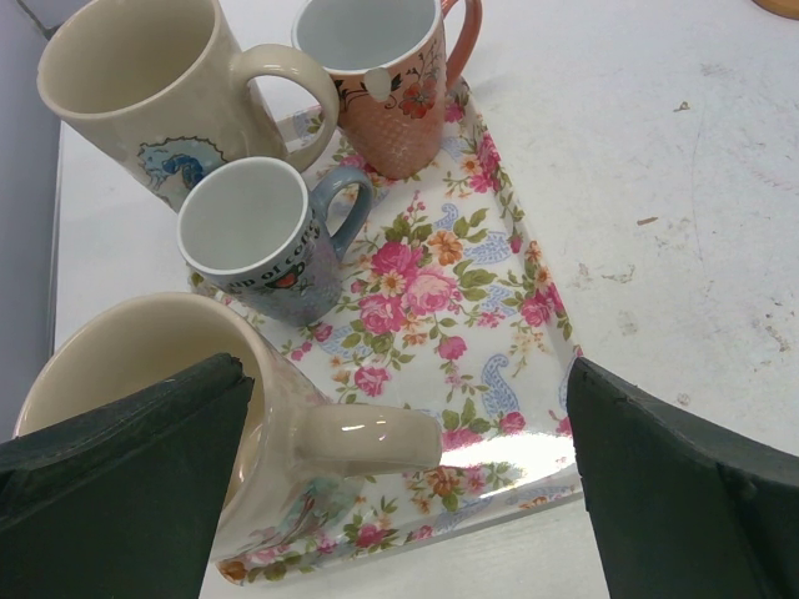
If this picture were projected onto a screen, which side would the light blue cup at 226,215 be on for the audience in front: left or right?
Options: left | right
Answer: left
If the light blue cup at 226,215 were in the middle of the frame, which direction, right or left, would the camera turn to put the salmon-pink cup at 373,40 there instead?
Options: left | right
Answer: right
